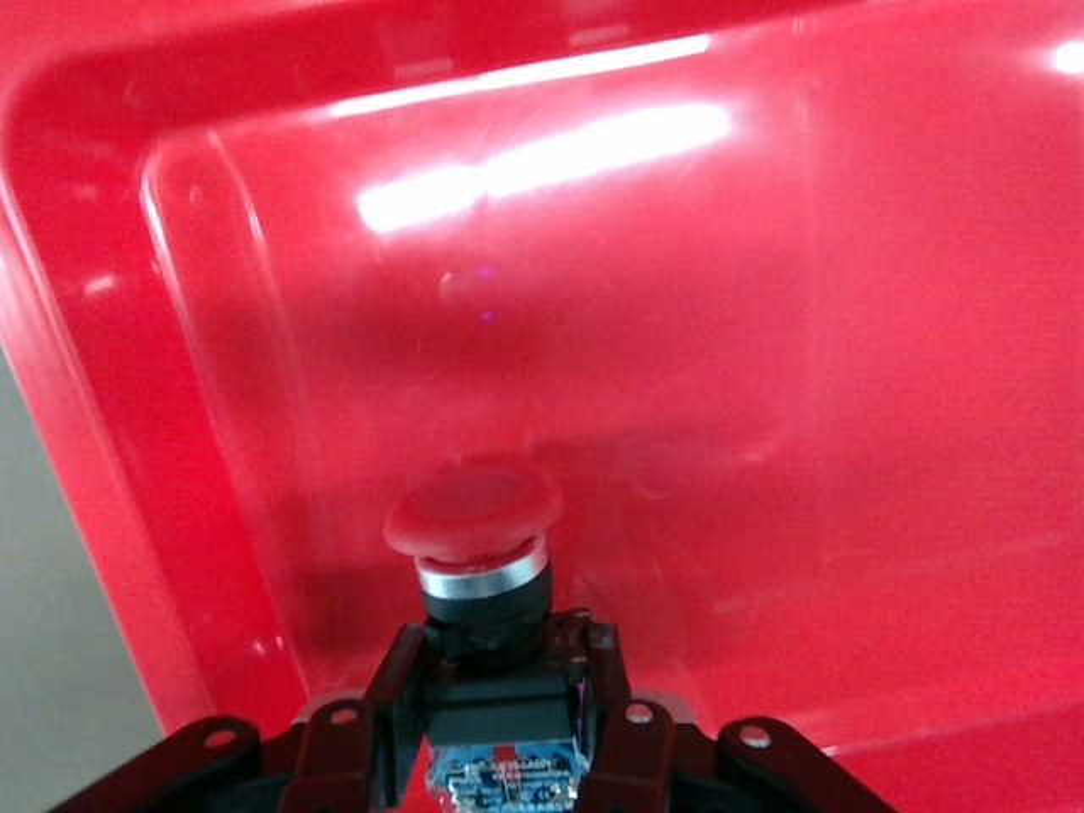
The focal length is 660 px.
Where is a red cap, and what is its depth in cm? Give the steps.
Pixel: (476, 512)
Edges: (390, 514), (559, 514)
Span in the image = 559 - 390 = 169 px
Real span ~ 3.8 cm
Distance = focal length * real span / span in the image = 660 * 3.8 / 169 = 14.8 cm
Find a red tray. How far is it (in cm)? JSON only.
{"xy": [732, 263], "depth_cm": 16.9}
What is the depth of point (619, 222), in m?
0.165
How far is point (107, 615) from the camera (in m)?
0.182
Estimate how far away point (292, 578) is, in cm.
18.1
